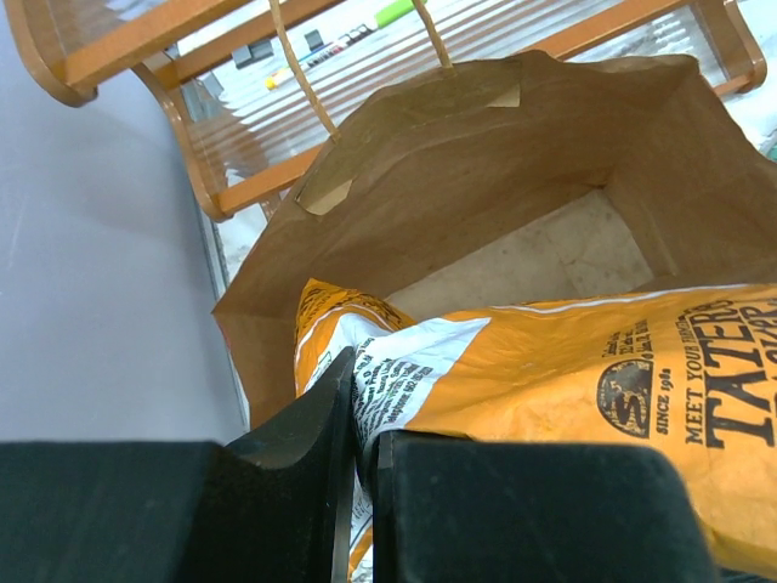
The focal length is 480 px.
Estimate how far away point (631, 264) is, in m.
0.467
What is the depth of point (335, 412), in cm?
9.1
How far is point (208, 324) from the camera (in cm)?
53.1
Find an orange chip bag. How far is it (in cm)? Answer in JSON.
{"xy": [670, 371], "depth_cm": 8.4}
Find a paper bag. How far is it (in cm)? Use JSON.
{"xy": [527, 176], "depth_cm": 41.1}
